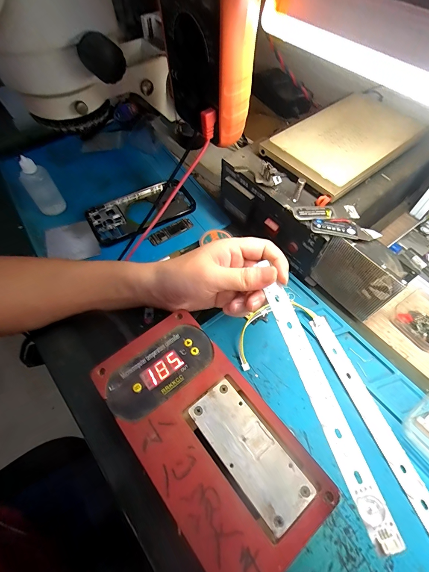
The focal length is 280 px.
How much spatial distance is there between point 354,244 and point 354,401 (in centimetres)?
15.6

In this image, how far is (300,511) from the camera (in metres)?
0.194

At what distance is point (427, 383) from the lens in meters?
0.290

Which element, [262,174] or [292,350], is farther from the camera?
[262,174]

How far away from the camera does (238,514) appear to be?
0.639 ft

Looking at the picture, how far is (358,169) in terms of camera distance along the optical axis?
1.008ft

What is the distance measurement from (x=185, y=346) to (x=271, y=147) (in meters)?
0.245

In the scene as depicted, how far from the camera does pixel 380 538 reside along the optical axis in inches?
6.81

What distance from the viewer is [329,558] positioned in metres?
0.225

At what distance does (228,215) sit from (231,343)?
0.596 ft

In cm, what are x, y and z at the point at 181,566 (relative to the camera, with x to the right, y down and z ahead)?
(-2.6, 22.2, 22.6)

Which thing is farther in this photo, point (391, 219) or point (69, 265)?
point (391, 219)

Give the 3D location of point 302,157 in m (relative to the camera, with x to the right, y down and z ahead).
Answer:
(0.099, -0.143, 0.317)

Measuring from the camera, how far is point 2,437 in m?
0.927

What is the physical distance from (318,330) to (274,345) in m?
0.052

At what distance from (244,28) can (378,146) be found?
0.210 metres

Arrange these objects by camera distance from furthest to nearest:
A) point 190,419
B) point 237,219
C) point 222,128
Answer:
point 237,219 > point 222,128 > point 190,419

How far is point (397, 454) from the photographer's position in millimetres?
259

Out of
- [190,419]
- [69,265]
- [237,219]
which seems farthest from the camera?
[237,219]

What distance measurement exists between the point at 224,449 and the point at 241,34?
0.982ft

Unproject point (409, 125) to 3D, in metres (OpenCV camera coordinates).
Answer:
(0.241, -0.198, 0.350)

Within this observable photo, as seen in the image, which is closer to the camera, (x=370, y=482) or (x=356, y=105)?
(x=370, y=482)

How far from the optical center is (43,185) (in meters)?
0.383
